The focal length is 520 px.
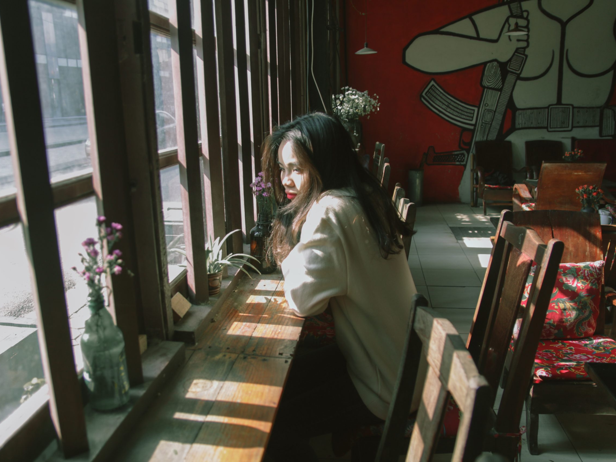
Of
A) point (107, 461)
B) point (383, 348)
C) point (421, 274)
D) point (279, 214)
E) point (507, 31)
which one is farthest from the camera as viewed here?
point (507, 31)

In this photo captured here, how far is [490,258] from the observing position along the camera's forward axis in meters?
1.88

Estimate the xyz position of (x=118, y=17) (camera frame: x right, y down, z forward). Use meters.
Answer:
(-0.46, -0.52, 1.25)

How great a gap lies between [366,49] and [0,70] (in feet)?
19.9

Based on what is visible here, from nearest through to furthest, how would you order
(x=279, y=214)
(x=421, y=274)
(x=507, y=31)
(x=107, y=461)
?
(x=107, y=461), (x=279, y=214), (x=421, y=274), (x=507, y=31)

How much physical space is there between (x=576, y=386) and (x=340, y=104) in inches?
179

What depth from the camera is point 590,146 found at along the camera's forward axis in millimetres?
7258

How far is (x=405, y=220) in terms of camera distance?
219cm

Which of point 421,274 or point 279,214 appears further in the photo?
point 421,274

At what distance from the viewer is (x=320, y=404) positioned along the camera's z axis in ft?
5.38

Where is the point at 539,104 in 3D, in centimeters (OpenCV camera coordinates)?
(325, -179, 735)

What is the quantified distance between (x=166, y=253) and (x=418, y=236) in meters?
4.76

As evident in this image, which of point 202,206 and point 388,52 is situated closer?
point 202,206

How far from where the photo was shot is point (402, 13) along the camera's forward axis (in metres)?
7.20

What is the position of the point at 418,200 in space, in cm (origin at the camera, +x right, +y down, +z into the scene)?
(160, -44, 751)

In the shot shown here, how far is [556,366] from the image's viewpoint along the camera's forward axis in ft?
7.20

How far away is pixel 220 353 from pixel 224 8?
1415 mm

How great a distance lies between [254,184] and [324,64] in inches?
145

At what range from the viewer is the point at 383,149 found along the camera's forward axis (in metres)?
5.24

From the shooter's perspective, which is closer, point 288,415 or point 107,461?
point 107,461

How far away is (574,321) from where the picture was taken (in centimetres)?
242

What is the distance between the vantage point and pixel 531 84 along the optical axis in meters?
7.27

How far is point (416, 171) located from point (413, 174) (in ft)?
0.21
